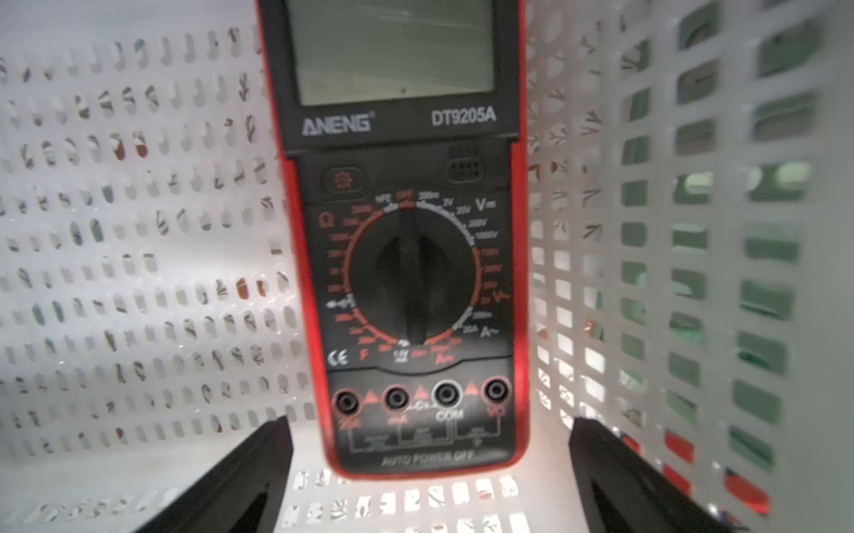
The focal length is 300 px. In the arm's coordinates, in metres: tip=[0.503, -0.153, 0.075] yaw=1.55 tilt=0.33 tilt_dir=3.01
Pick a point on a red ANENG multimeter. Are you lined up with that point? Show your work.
Red ANENG multimeter: at (398, 80)
Going straight down, the gripper lands at: (424, 400)
Offset right in the picture ≈ -0.007 m
Offset up in the picture ≈ 0.104 m
Picture right, in the arm's axes = (cos(yaw), sin(yaw)) = (cos(1.55), sin(1.55)) = (0.021, 1.000)
Picture up, in the arm's axes = (-sin(yaw), cos(yaw)) = (-1.000, 0.021)
Move = offset right × picture right + offset up × picture up = -0.007 × (0.021, 1.000) + 0.104 × (-1.000, 0.021) = (-0.104, -0.005) m
Target = tip + move = (0.503, -0.153) + (-0.104, -0.005) = (0.399, -0.158) m
Length of the move = √((-0.104)² + (-0.005)²) = 0.104 m
Lined up (within 0.02 m)? 0.104 ≥ 0.02, so no
